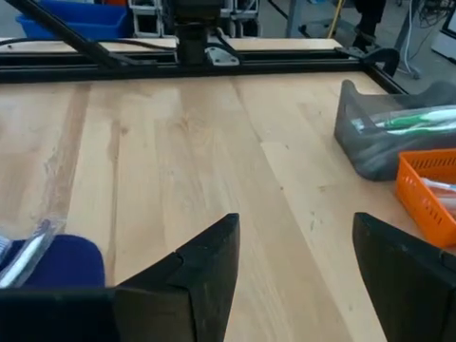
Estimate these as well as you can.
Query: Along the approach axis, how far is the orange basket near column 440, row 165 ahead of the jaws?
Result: About 10.8 inches.
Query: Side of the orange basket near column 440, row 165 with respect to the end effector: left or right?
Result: It's right for the orange basket near column 440, row 165.
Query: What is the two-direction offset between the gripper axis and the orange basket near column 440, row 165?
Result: The gripper should go 8.4 inches to the right and 2.9 inches down.
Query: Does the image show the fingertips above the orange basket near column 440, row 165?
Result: No.
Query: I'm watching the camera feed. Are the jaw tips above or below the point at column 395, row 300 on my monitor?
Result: In the picture, the jaw tips are above the point at column 395, row 300.
